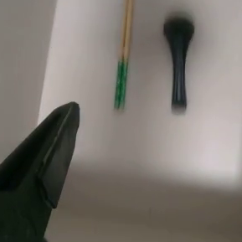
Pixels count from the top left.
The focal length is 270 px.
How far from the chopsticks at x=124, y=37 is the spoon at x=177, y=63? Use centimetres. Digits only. 9.1
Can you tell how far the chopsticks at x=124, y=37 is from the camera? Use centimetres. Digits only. 41.4
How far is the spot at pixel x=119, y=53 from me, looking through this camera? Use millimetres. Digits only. 415
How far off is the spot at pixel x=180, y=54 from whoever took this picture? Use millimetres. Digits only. 386
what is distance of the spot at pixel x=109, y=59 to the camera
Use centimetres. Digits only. 42.1
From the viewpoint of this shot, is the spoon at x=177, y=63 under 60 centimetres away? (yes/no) Yes.
